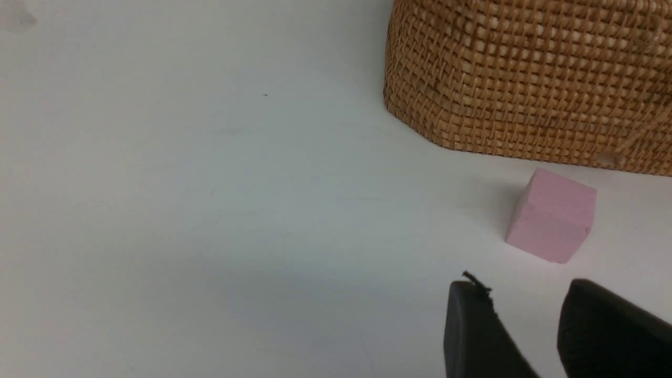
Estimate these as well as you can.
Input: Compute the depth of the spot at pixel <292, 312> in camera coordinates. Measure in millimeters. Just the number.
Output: 223
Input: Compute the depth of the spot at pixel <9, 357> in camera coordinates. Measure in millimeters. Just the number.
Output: 191
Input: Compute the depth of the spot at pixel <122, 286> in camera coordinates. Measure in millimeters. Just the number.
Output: 220
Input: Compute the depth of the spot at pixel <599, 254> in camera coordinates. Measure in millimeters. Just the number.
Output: 277
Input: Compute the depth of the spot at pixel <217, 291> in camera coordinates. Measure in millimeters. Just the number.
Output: 225
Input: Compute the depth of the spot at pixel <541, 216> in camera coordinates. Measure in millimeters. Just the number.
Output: 252
